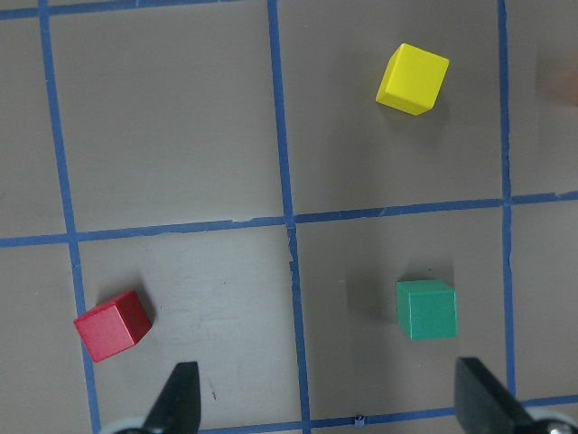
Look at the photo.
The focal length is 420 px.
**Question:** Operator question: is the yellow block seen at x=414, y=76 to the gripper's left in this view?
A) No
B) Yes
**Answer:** A) No

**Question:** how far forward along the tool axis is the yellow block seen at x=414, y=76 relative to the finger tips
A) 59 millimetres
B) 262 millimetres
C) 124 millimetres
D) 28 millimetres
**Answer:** B) 262 millimetres

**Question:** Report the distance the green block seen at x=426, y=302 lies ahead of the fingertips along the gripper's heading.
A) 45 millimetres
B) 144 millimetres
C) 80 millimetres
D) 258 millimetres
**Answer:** D) 258 millimetres

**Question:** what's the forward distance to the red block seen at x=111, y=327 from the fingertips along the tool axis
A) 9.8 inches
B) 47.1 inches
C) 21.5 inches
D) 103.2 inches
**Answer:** A) 9.8 inches

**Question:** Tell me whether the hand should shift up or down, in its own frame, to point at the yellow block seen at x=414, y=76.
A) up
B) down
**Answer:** A) up

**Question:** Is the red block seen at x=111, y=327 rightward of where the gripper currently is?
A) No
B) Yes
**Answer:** A) No

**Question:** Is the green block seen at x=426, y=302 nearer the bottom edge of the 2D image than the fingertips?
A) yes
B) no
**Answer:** B) no

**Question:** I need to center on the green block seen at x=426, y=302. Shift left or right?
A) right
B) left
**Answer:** A) right

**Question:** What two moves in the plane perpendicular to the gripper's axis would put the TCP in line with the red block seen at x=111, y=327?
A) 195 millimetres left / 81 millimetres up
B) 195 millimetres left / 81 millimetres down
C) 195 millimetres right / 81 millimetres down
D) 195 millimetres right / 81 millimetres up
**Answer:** B) 195 millimetres left / 81 millimetres down

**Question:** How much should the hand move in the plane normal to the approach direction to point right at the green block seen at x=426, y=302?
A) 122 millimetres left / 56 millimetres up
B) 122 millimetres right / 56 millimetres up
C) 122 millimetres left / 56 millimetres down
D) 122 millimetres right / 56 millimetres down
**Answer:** D) 122 millimetres right / 56 millimetres down

